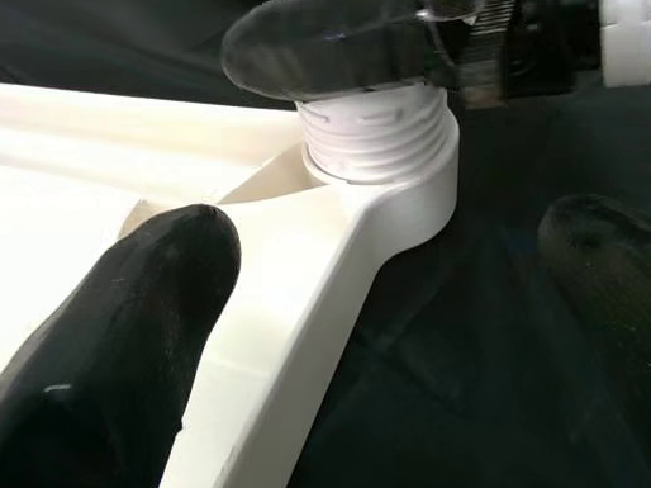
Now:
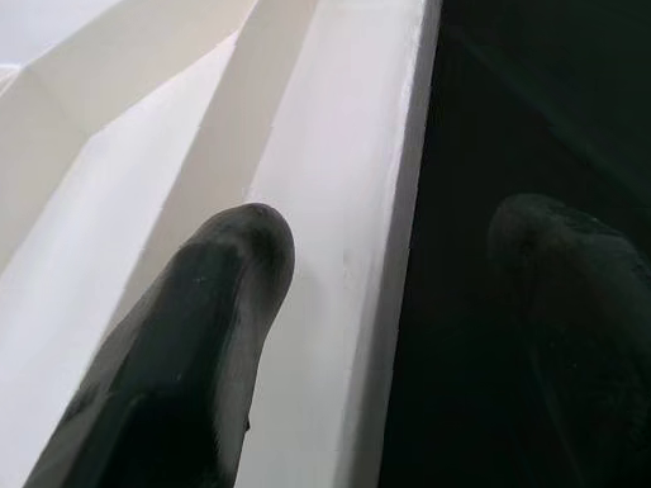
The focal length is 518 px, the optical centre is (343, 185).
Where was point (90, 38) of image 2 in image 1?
out of view
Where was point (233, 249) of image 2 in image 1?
on the gripper
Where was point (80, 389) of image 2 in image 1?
on the gripper
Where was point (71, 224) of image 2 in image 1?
out of view
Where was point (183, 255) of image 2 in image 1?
on the gripper
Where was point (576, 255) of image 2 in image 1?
on the gripper
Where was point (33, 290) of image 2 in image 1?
out of view
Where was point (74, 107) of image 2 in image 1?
out of view
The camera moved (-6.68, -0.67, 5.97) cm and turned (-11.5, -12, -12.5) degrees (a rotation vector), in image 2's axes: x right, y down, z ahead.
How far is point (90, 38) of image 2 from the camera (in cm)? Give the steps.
In image 1: out of view, so can't triangulate
Estimated depth ≈ 18.0 cm
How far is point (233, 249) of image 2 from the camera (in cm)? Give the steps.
In image 1: it moves with the camera, so can't triangulate
Estimated depth ≈ 7.3 cm
